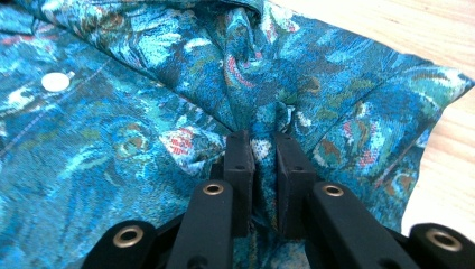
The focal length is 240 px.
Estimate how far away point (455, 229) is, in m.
0.101
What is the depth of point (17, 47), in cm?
14.3
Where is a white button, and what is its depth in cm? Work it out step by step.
Pixel: (55, 81)
Endpoints: (42, 82), (68, 82)
Apparent size = 68 - 42 = 26 px
Physical size: about 1.2 cm
Depth = focal length * physical size / apparent size = 240 * 1.2 / 26 = 11.1 cm
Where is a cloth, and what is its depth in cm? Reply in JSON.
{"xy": [193, 70], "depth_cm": 12.7}
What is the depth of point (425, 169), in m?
0.100
